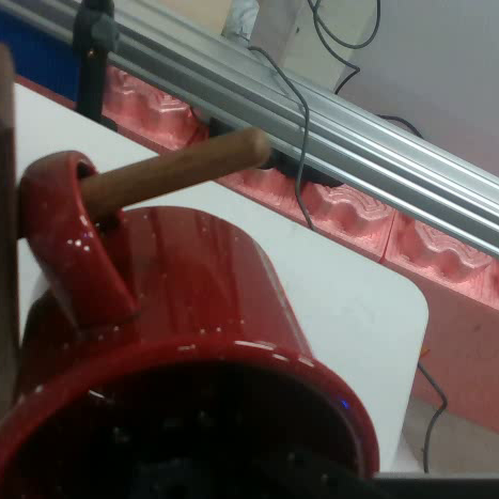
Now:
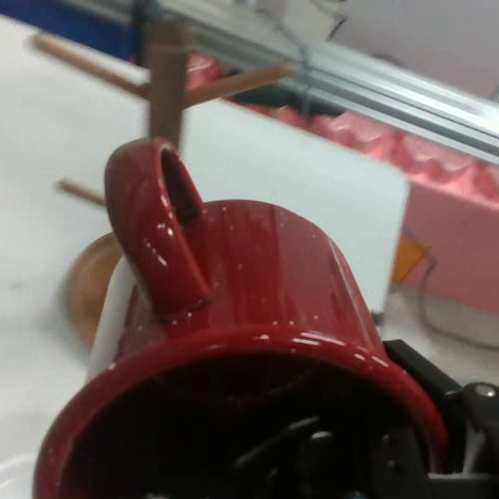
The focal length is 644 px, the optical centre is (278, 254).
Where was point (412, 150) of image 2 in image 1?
[424, 236]
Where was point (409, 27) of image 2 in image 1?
[435, 90]
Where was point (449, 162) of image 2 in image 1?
[466, 257]
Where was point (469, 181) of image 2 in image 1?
[488, 281]
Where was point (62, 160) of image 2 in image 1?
out of view
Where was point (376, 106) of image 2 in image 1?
[388, 184]
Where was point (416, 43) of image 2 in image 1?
[440, 110]
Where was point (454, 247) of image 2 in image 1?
[460, 354]
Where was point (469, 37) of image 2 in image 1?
out of view
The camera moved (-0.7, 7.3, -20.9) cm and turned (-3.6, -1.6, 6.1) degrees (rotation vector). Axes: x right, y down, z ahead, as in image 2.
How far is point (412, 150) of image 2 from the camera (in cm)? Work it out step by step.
Same point in image 1: (424, 236)
Lens distortion: small
Corrected for the turn = (424, 236) rotated by (3.6, 1.6, -6.1) degrees = (439, 179)
Shift in y = 179 − 150 = 29 px
Pixels from centre = 179 − 254 = -75 px
Depth = (focal length × move down − pixels from centre × move ahead) / shift = (644 × 7.3 − (-75) × (-20.9)) / 29 = (4701.2 − 1567.5) / 29 = 3133.7 / 29 = 108.1 cm
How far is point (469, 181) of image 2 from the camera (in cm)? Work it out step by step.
Same point in image 1: (488, 281)
Lens distortion: small
Corrected for the turn = (488, 281) rotated by (3.6, 1.6, -6.1) degrees = (508, 217)
Shift in x = 508 − 469 = 39 px
Pixels from centre = 508 − 278 = 230 px
Depth = (focal length × move right − pixels from centre × move ahead) / shift = (644 × (-0.7) − 230 × (-20.9)) / 39 = (-450.8 − (-4807)) / 39 = 4356.2 / 39 = 111.7 cm
